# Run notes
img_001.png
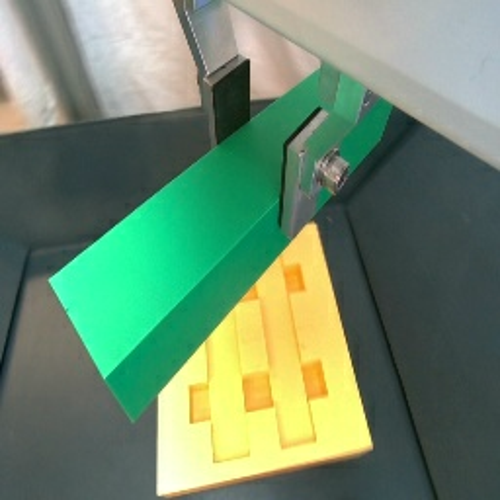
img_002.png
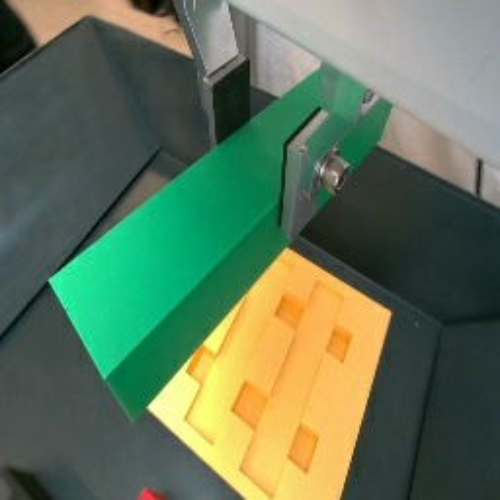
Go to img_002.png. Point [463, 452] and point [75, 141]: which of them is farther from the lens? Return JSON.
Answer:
{"result": "point [75, 141]"}
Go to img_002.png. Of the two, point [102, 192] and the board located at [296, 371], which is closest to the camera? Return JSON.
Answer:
{"result": "board located at [296, 371]"}
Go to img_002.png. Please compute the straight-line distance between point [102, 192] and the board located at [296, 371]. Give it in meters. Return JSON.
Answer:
{"result_m": 0.391}
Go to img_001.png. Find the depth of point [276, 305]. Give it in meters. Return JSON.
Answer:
{"result_m": 0.405}
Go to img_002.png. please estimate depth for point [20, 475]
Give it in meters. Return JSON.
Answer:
{"result_m": 0.335}
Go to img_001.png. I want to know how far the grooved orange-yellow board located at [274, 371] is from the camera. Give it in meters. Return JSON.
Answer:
{"result_m": 0.368}
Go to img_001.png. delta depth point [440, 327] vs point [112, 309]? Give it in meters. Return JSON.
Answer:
{"result_m": 0.264}
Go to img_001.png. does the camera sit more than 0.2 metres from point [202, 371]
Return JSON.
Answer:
{"result": true}
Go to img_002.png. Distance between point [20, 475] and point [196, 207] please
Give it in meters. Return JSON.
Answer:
{"result_m": 0.364}
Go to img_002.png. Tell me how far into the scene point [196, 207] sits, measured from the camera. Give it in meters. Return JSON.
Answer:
{"result_m": 0.134}
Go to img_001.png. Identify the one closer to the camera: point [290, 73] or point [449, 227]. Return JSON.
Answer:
{"result": "point [449, 227]"}
